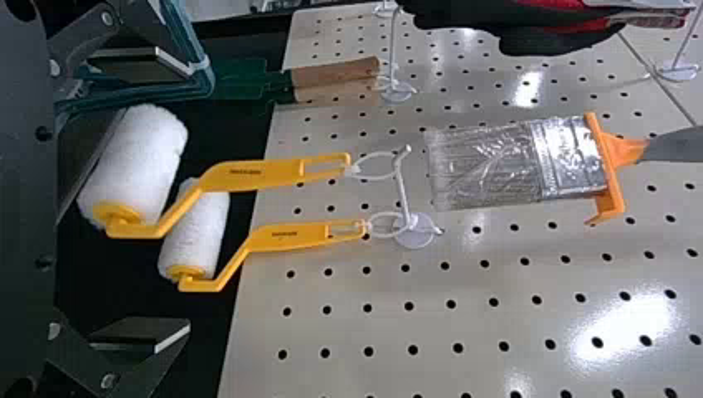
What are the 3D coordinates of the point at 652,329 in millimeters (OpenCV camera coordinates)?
(187, 84, 226)

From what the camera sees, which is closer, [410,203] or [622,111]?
[410,203]

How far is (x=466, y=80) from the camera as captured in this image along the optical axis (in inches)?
15.42

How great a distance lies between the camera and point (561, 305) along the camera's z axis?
24.1cm

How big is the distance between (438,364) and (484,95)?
272 mm

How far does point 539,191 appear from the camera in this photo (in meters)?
0.20

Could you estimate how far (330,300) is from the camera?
0.847 ft

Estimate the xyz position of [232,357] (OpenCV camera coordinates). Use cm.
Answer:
(-8.4, 10.8, 24.1)

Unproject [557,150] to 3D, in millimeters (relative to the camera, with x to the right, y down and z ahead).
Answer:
(114, -27, 204)

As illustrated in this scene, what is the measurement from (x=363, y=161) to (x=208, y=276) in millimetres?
164

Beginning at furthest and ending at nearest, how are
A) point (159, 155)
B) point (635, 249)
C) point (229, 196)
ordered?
point (229, 196), point (635, 249), point (159, 155)

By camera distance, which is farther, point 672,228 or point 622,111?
point 622,111

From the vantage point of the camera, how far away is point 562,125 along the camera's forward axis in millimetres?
208

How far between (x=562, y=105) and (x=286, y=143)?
27.8 cm

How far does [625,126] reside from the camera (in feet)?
1.08

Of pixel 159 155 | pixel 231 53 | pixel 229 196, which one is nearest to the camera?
pixel 159 155

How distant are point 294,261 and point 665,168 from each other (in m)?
0.32

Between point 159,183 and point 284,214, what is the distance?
109mm

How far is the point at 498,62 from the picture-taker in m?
0.41

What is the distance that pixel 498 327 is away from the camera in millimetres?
237

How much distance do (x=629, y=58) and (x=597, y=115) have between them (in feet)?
0.35

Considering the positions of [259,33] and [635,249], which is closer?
[635,249]

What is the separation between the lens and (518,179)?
0.662 ft
